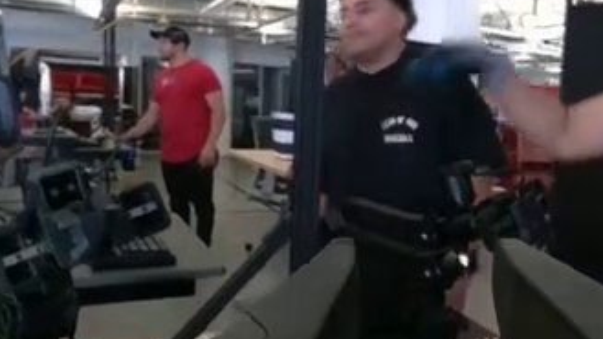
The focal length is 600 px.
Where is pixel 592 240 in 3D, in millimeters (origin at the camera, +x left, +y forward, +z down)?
(-1245, 2410, 307)

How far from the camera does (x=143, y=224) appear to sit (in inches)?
27.99

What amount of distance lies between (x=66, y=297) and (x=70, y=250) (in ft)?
0.512

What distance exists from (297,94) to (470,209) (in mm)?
332

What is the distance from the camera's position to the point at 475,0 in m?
4.418

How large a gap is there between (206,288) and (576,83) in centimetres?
200.5

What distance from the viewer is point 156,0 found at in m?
5.110

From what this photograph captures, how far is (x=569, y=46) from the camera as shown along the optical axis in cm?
254.7

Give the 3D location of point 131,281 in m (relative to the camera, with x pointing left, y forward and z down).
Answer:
(0.315, 1.166, 0.210)

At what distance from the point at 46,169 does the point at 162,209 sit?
0.427 ft

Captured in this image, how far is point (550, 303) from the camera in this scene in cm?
7.6

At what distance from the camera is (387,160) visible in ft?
3.685

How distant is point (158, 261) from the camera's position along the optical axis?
122.6 cm

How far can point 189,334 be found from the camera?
33.66 inches

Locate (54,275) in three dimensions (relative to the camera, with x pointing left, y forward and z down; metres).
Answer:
(0.295, 0.757, 0.128)

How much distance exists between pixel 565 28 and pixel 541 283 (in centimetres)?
281.4

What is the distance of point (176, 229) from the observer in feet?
5.003
